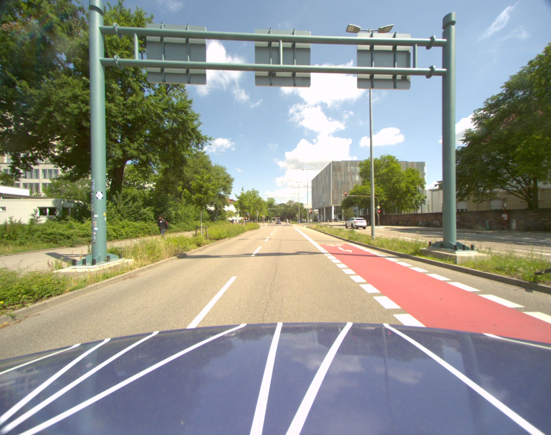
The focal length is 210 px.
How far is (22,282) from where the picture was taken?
446cm

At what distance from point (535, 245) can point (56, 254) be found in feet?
86.8

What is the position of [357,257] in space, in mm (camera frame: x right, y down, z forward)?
(3340, 1607, 8267)

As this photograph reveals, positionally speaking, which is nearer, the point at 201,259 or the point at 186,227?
the point at 201,259

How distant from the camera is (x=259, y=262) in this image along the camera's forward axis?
8.00 m

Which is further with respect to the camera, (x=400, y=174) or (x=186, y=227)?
(x=400, y=174)

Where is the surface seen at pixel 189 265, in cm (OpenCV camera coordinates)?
(-328, 182, 793)

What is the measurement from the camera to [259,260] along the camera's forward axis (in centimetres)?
833

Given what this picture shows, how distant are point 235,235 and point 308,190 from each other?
94.5ft

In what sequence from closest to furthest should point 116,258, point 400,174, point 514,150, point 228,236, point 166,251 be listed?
point 116,258, point 166,251, point 228,236, point 514,150, point 400,174

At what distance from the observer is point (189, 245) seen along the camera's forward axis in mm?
11058

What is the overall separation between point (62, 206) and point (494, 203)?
66553mm

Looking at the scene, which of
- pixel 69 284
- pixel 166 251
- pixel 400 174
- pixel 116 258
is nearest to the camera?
pixel 69 284

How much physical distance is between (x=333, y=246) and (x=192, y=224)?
60.8ft

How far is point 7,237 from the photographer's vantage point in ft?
33.0

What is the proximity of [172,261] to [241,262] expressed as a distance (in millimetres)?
2704

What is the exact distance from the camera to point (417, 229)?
27658mm

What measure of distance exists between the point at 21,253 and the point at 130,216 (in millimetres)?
7069

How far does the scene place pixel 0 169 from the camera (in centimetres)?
5244

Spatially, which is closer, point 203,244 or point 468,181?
point 203,244

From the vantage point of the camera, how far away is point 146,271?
669cm

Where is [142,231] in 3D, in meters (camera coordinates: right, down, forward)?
(-10.15, 1.12, 15.99)

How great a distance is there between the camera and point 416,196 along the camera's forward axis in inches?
1757
